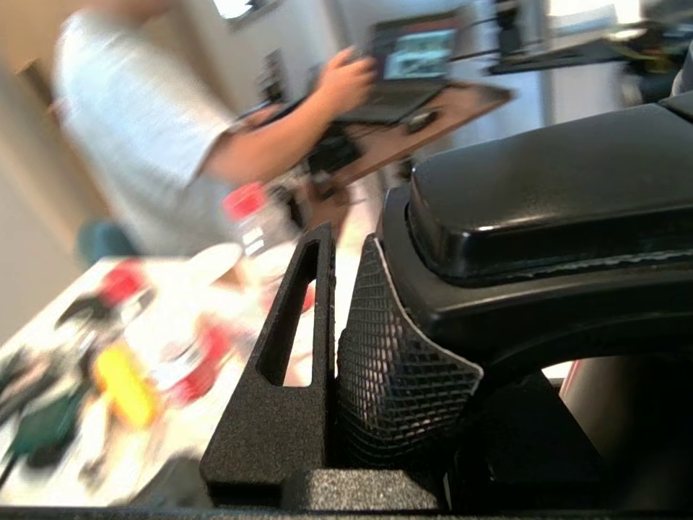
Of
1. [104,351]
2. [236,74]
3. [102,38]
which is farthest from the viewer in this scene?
[236,74]

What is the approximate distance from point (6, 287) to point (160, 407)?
1554 millimetres

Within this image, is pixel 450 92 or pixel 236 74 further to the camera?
pixel 236 74

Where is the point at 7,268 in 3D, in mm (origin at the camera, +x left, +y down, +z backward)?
(1262, 31, -1701)

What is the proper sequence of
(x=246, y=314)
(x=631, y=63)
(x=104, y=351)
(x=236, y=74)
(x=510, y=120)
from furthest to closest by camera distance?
(x=236, y=74) → (x=510, y=120) → (x=631, y=63) → (x=104, y=351) → (x=246, y=314)

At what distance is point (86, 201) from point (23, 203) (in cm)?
27.0

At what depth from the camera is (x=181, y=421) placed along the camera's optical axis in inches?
20.85

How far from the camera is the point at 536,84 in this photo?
155.3 cm

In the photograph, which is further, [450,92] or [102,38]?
[450,92]

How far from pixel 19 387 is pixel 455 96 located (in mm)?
1162

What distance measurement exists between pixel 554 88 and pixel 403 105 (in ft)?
1.98

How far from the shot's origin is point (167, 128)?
75.4cm

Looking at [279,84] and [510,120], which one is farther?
[510,120]

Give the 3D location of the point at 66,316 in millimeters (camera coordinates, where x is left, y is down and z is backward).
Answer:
(487, 98, -795)

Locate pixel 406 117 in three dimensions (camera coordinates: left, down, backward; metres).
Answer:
(-0.153, -0.372, -1.228)

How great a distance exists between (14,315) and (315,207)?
1301 millimetres

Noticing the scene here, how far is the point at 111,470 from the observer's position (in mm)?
496

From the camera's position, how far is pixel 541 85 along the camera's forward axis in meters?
1.56

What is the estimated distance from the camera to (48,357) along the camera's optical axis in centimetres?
69.1

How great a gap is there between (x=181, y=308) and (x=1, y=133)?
1724 mm

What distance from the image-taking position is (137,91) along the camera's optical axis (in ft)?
2.42

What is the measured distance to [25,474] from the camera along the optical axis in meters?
0.53

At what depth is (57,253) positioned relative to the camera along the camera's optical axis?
187.6 cm
